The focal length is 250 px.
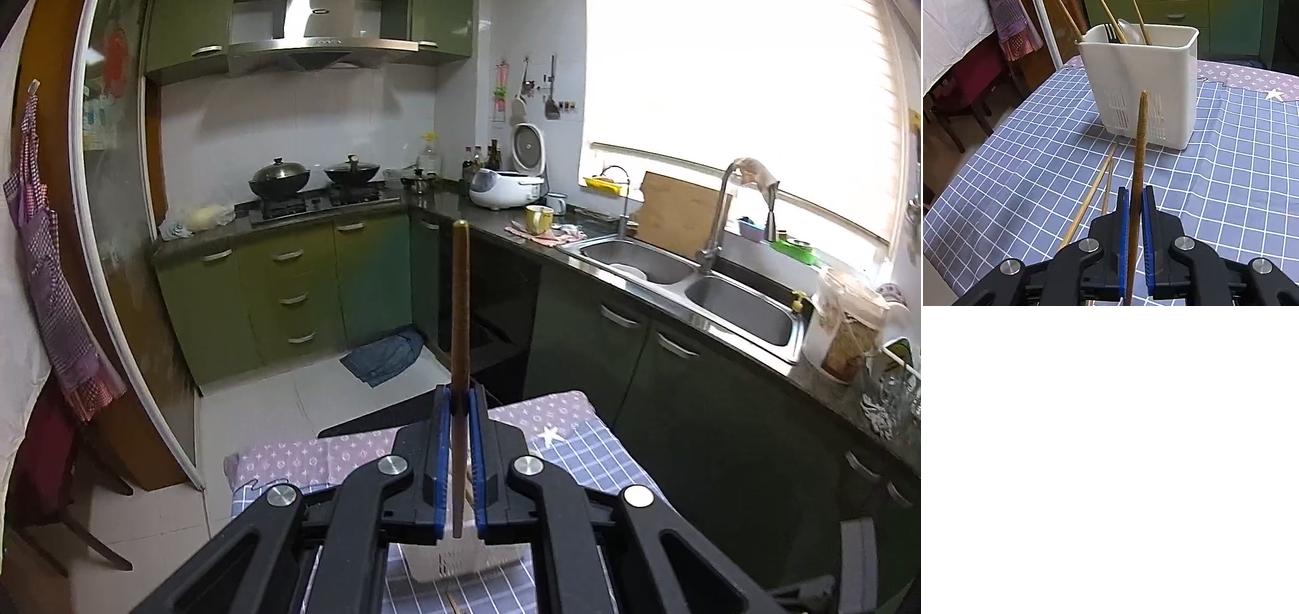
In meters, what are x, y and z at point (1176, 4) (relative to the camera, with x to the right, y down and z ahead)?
(0.427, -1.002, 1.439)

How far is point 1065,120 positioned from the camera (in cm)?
44.4

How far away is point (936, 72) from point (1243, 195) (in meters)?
1.193

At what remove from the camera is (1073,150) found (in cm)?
38.8

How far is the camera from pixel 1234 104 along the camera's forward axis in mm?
380

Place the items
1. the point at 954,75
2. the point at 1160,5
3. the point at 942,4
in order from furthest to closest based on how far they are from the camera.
the point at 1160,5, the point at 954,75, the point at 942,4

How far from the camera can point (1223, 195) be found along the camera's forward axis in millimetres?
280

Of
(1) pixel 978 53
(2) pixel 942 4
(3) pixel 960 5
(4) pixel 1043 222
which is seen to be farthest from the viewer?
(1) pixel 978 53

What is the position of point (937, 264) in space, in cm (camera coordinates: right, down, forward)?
(-26.9, 17.4, 28.9)

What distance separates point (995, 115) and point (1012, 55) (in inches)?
28.88

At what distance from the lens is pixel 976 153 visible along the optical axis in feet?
1.449

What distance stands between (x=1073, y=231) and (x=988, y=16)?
1341 millimetres

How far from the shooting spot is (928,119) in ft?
7.227

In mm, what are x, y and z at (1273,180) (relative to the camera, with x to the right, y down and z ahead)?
(208, 39, 272)

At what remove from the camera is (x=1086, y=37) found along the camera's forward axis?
30.4 cm

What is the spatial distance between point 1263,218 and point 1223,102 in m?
0.217

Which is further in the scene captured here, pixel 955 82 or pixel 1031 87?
pixel 1031 87

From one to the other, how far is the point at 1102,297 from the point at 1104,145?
324 millimetres

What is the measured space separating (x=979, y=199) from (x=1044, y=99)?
255 millimetres

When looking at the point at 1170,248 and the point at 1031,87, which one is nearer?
the point at 1170,248

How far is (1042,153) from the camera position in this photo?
0.401 metres

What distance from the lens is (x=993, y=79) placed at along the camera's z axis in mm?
1408

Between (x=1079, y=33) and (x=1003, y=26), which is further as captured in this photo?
(x=1003, y=26)
